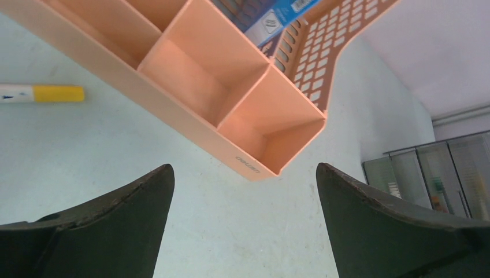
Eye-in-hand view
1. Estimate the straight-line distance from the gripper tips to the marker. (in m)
0.164 m.
